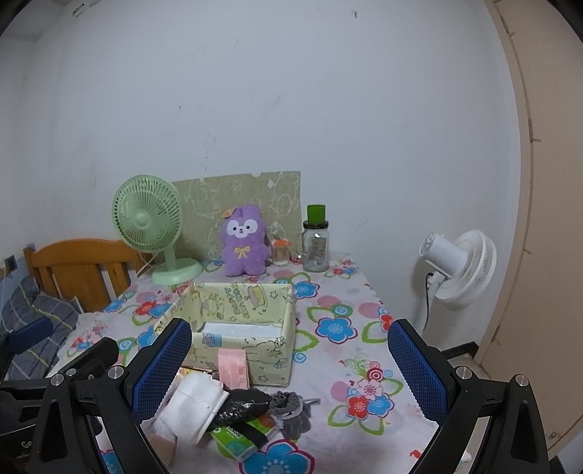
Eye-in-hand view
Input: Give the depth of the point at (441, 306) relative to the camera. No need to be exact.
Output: 91 centimetres
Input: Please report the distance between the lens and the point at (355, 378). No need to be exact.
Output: 30 centimetres
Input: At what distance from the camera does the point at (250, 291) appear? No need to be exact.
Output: 41 centimetres
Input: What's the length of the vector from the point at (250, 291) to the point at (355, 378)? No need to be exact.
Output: 23 centimetres
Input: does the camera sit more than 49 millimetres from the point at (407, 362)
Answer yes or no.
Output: yes
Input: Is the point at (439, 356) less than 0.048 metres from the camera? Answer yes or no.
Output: no
